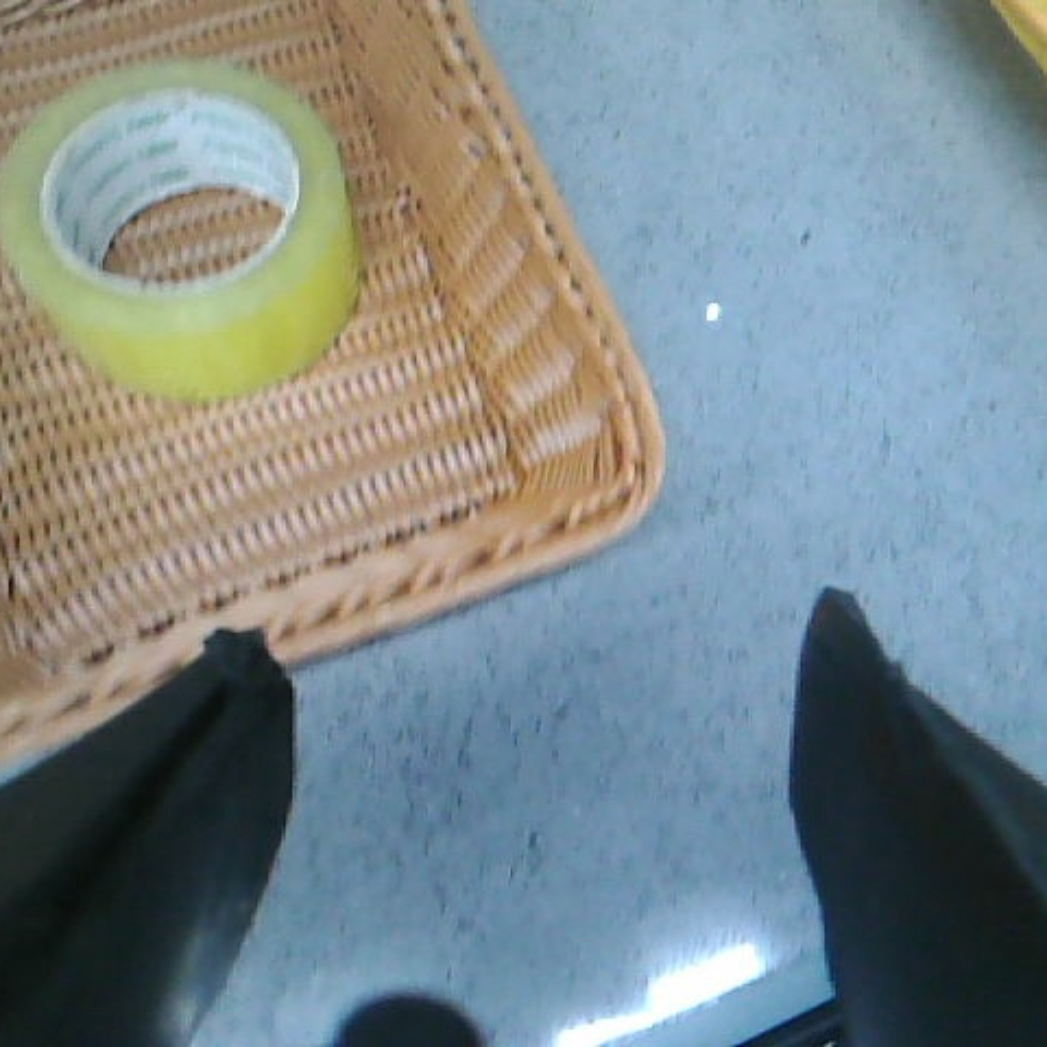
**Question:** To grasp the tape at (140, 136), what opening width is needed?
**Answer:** Maybe 4.2 inches.

